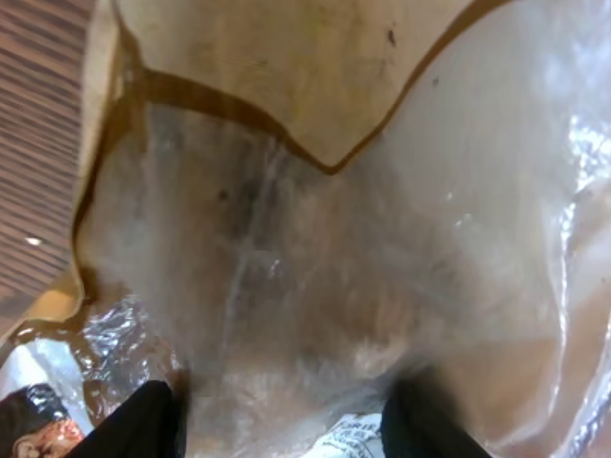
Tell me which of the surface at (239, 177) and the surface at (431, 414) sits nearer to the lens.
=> The surface at (431, 414)
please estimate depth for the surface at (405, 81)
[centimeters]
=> 9.7 cm
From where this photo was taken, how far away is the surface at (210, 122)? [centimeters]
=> 9.9 cm
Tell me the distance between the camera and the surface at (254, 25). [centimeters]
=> 9.4 cm
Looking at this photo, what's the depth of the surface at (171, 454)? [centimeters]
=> 8.8 cm
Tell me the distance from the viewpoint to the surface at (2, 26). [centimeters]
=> 9.8 cm
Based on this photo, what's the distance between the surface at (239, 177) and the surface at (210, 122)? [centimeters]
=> 1.3 cm
